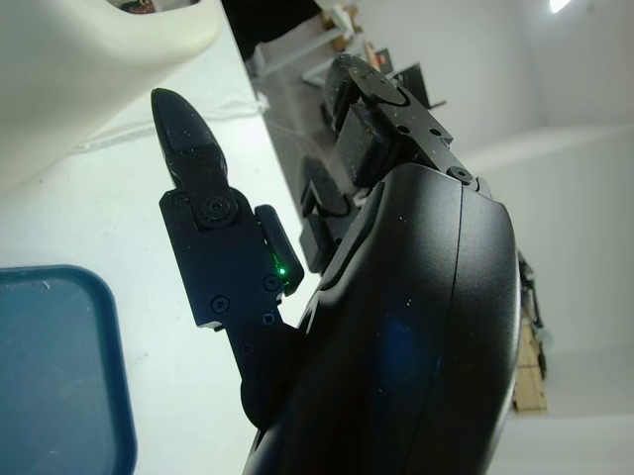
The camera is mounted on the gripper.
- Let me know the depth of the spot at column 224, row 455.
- From the viewpoint of this photo, the spot at column 224, row 455 is 0.28 m away.
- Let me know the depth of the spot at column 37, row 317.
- From the viewpoint of this photo, the spot at column 37, row 317 is 0.18 m away.
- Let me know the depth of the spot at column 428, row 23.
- From the viewpoint of this photo, the spot at column 428, row 23 is 2.63 m away.
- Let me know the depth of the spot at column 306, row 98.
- From the viewpoint of this photo, the spot at column 306, row 98 is 2.94 m away.
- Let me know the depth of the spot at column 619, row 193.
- From the viewpoint of this photo, the spot at column 619, row 193 is 2.40 m away.
